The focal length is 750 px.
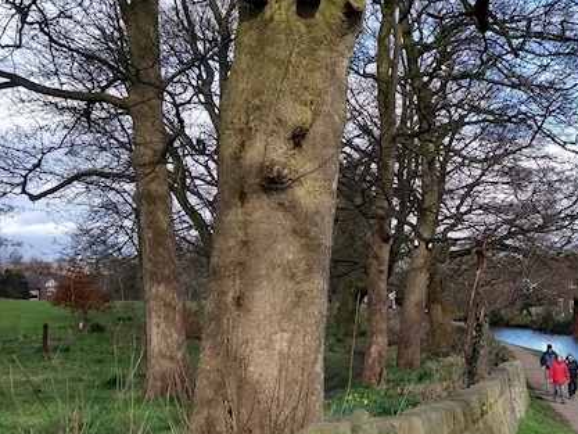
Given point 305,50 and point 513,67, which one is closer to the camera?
point 305,50

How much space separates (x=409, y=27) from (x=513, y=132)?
12.5ft

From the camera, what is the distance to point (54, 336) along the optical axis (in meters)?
25.6

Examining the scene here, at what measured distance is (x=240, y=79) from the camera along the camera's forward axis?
15.9 ft

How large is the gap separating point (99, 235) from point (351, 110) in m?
7.02

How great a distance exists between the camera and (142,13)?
12538mm

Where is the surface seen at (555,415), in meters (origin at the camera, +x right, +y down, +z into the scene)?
(6.55, 4.88, 18.22)

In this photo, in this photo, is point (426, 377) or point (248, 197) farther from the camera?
point (426, 377)

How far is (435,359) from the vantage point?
20.9 m

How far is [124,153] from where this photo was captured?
16.5m

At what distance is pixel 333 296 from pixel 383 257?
61.7ft

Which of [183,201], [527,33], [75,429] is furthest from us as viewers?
[183,201]

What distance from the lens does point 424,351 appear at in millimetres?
24731

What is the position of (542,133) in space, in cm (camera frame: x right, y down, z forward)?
(439, -144, 1283)

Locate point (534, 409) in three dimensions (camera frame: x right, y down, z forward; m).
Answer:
(5.99, 4.70, 18.10)

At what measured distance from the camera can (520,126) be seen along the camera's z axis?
1513 centimetres

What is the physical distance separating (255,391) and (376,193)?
12.0 metres

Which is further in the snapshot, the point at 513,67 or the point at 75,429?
the point at 513,67

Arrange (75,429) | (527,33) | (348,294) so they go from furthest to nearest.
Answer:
1. (348,294)
2. (527,33)
3. (75,429)

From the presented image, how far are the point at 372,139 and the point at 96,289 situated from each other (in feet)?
52.5

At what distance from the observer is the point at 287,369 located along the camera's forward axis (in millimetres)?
4592

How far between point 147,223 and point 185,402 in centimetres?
619

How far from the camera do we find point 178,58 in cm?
1501
